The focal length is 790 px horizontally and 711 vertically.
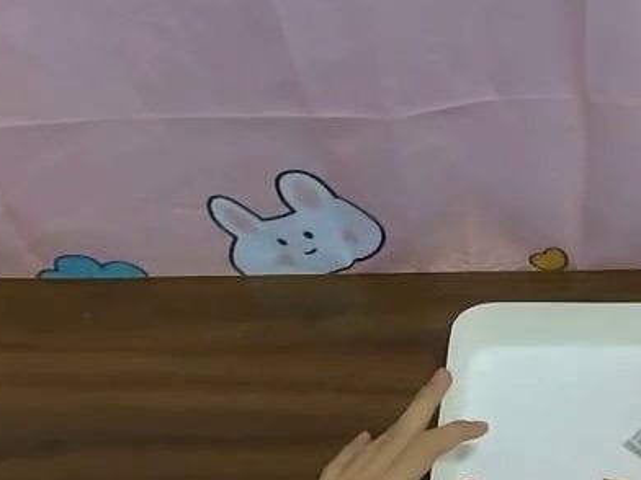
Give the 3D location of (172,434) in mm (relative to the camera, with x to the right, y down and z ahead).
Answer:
(-86, 136, 542)

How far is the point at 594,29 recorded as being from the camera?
1.500 ft

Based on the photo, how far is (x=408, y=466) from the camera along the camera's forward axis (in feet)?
1.42

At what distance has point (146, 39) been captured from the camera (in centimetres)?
52.8

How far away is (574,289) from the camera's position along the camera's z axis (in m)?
0.59

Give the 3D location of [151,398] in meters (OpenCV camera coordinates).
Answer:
(-0.104, 0.115, 0.572)

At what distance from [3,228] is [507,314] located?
1.260 ft

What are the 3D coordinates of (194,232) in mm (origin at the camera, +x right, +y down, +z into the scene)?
(-87, -6, 643)

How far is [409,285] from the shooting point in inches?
24.94

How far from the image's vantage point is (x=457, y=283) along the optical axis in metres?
0.62

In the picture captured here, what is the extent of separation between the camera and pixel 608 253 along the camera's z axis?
579mm

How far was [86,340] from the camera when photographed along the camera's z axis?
0.64 metres

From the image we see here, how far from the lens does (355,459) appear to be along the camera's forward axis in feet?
1.54
